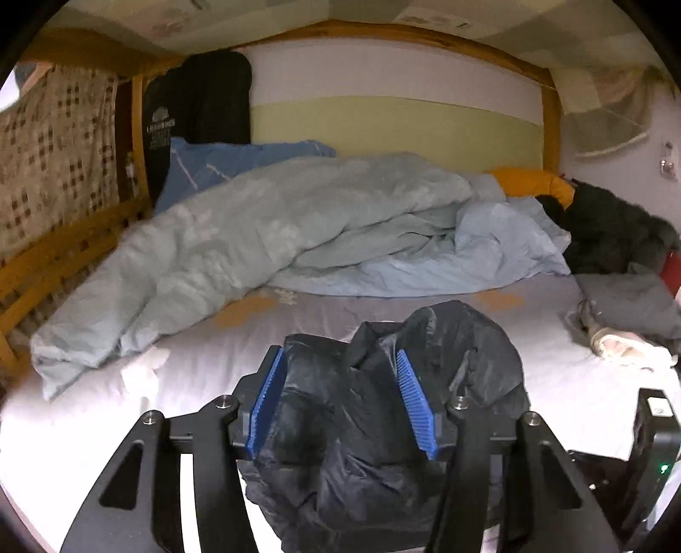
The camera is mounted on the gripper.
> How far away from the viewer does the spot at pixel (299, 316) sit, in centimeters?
51.8
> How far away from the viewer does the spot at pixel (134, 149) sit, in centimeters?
78.4
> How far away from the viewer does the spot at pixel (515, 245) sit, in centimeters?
62.2
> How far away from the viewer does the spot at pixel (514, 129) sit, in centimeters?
90.4
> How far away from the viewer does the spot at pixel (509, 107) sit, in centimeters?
85.3
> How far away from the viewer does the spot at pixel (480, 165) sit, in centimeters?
99.2
